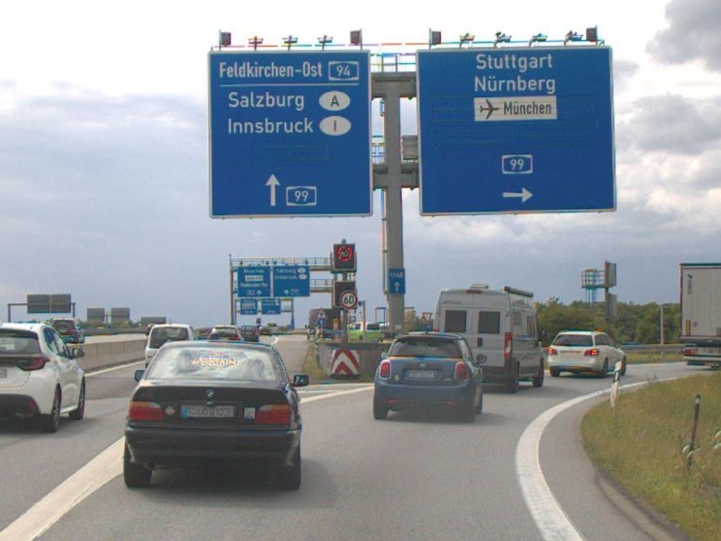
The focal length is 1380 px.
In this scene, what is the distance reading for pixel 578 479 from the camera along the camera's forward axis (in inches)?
559

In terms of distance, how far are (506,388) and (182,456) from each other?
2265cm

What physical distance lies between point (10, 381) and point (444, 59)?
33545 millimetres

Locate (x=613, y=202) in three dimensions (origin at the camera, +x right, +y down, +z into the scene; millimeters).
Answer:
(8950, -2285, 49593)

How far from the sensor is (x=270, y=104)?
48.8 metres

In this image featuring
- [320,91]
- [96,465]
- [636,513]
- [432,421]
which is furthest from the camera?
[320,91]

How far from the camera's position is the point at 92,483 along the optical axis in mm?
13148

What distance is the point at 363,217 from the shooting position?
48.9 meters

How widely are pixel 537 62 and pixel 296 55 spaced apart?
8585mm

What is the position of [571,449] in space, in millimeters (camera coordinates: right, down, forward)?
(2749, 2226, 18076)

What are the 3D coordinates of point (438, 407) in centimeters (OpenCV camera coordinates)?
(129, 215, 2280)

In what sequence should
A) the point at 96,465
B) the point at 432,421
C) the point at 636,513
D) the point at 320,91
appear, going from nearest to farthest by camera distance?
the point at 636,513 < the point at 96,465 < the point at 432,421 < the point at 320,91

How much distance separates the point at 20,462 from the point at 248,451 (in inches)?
169

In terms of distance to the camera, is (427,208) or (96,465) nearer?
(96,465)

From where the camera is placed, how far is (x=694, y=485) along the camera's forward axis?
12.6 meters

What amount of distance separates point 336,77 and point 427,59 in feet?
10.8

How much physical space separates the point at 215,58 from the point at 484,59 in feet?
31.3

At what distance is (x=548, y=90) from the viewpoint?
4965 cm

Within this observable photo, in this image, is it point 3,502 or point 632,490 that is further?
point 632,490

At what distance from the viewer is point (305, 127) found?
4885 centimetres

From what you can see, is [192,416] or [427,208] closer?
[192,416]

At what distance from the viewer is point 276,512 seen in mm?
11422

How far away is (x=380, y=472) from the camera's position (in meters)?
14.7
